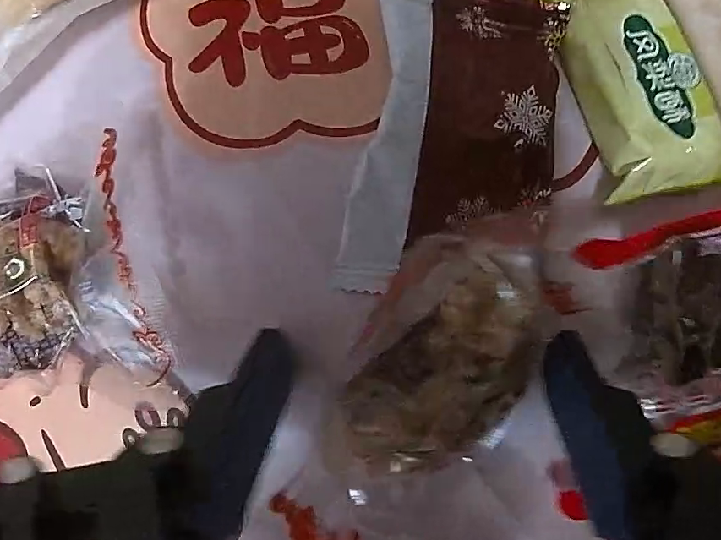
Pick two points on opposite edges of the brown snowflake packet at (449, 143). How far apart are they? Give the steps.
Actual span ≈ 4.6 cm
Edge pixels: (377, 132), (553, 160)
Apparent span = √((553 - 377)² + (160 - 132)²) = 178 px
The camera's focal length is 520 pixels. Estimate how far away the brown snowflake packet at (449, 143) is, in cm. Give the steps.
Distance = focal length × actual span / apparent span = 520 × 4.6 / 178 = 13.4 cm
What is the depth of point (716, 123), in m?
0.130
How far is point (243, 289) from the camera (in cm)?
12.6
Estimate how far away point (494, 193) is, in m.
0.126
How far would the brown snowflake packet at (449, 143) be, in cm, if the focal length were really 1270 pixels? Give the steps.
Distance = focal length × actual span / apparent span = 1270 × 4.6 / 178 = 32.8 cm
